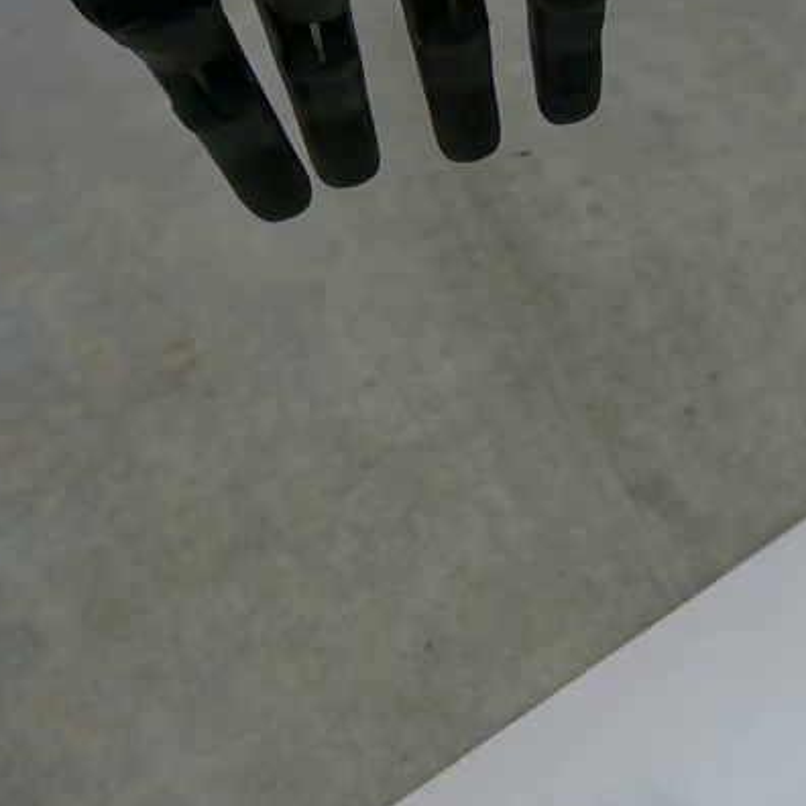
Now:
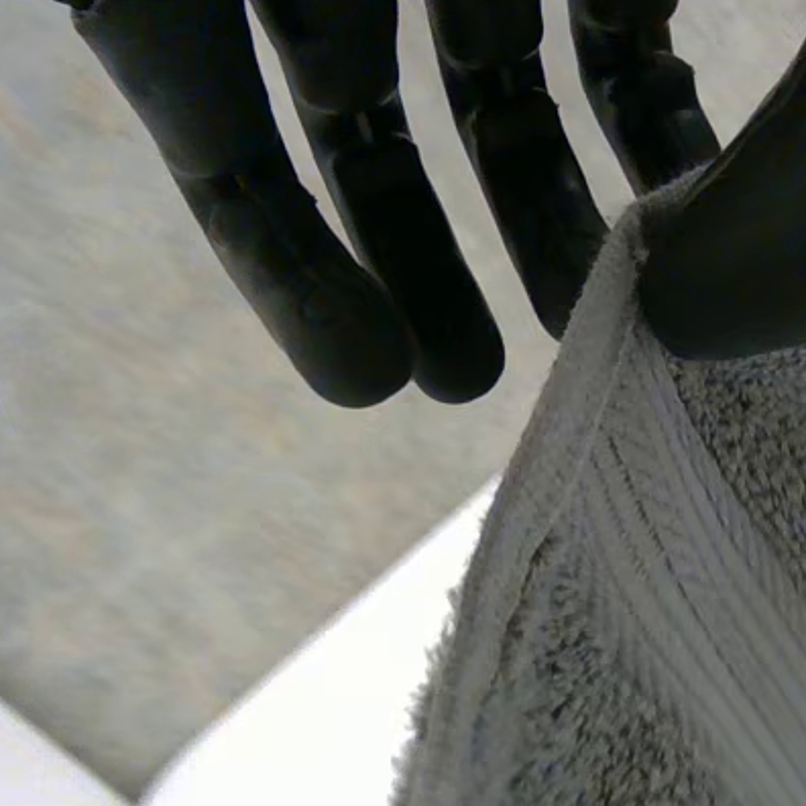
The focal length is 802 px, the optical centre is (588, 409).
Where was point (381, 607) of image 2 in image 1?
out of view
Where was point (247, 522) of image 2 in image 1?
[258, 749]
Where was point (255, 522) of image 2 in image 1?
[266, 750]
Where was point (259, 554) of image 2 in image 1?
[264, 782]
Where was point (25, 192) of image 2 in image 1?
[116, 438]
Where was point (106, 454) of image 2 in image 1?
[143, 675]
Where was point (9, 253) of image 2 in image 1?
[92, 490]
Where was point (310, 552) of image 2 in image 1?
[312, 784]
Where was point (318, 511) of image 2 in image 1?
[326, 746]
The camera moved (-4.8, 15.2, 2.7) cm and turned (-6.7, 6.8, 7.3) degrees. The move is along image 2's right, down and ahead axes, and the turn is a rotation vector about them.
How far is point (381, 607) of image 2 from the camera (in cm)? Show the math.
In image 1: out of view, so can't triangulate
Depth ≈ 60.5 cm
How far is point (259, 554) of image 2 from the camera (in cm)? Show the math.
In image 1: (264, 782)
Lens distortion: small
Without the rotation = (264, 782) rotated by (6.7, -6.8, -7.3) degrees = (213, 733)
Disparity in y = 733 − 554 = 179 px
Pixels from centre = 733 − 409 = 324 px
Depth = (focal length × move down − pixels from centre × move ahead) / disparity = (802 × 15.2 − 324 × 2.7) / 179 = (12190.4 − 874.8) / 179 = 11315.6 / 179 = 63.2 cm
